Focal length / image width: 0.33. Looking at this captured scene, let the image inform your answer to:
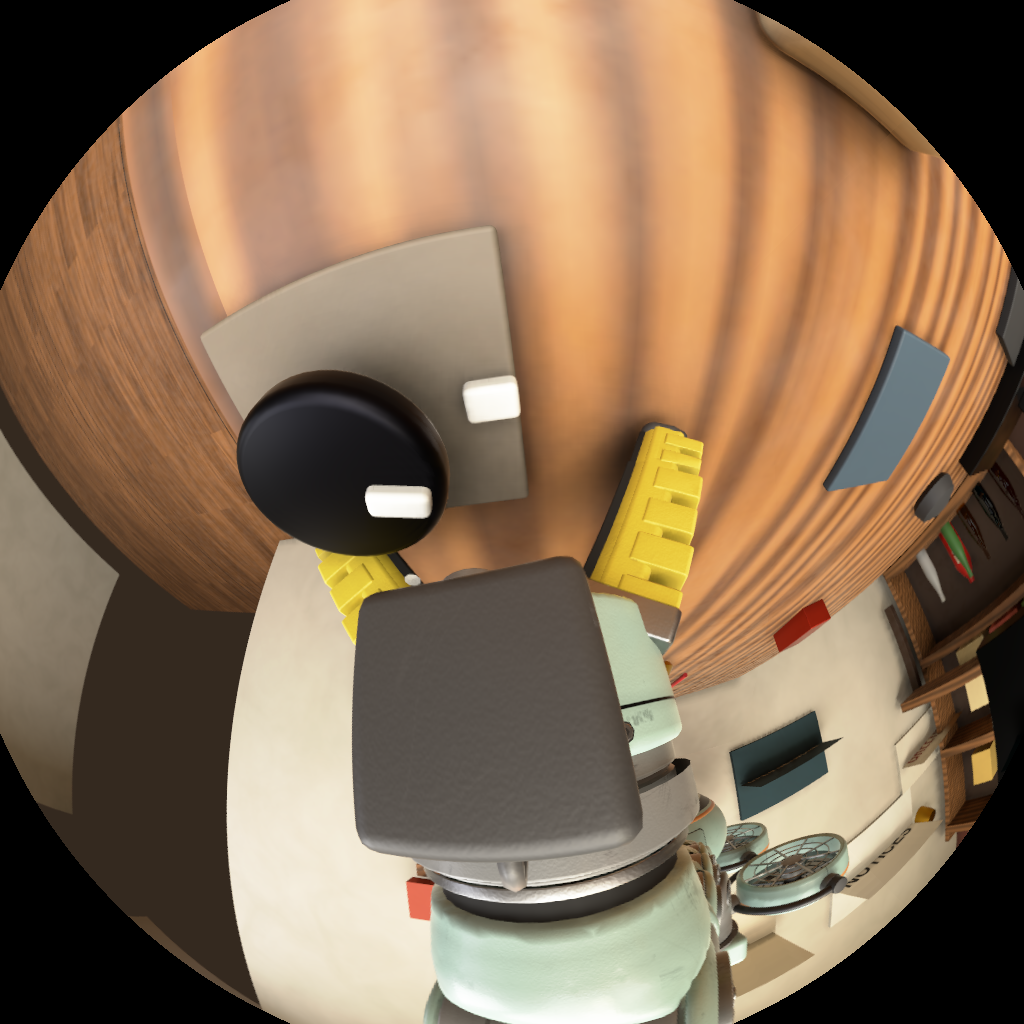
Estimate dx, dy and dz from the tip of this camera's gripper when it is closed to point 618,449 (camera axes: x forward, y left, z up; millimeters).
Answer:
(2, -48, 16)

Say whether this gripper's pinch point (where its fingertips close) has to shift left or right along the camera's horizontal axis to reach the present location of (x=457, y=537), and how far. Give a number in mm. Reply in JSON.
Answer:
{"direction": "left", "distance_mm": 23}

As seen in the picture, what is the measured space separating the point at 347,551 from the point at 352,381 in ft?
0.179

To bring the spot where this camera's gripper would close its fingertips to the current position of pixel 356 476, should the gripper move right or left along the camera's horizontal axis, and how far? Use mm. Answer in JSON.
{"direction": "left", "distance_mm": 32}

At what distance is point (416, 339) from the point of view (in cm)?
8.3

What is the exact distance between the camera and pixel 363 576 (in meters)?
0.093

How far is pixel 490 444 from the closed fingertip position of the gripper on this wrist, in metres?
0.021

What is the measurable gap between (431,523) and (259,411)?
2.05 inches

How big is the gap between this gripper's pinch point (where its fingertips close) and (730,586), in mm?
251

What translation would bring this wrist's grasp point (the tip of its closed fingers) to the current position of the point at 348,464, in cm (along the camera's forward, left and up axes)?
(-6.0, 3.3, 0.1)

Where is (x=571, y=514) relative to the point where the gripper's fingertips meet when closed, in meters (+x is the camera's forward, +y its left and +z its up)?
(0.031, -0.033, -0.011)

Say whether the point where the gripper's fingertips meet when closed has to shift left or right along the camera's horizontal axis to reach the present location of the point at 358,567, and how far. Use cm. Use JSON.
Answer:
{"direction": "left", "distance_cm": 4.3}

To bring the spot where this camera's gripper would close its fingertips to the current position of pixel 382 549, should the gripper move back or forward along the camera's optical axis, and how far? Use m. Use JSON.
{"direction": "back", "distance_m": 0.035}

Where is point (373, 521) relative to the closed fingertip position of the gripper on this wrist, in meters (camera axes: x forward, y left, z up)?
(-0.045, 0.033, -0.012)

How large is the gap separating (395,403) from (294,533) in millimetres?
55

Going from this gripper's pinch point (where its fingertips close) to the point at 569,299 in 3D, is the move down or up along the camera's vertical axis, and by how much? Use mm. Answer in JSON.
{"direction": "up", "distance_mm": 54}

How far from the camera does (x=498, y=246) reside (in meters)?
0.066

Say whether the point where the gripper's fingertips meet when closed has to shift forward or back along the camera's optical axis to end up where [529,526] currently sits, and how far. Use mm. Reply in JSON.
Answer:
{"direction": "forward", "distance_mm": 36}

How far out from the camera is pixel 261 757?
3.004 ft

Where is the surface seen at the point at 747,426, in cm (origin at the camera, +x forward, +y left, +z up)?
(12.3, -10.7, 3.9)
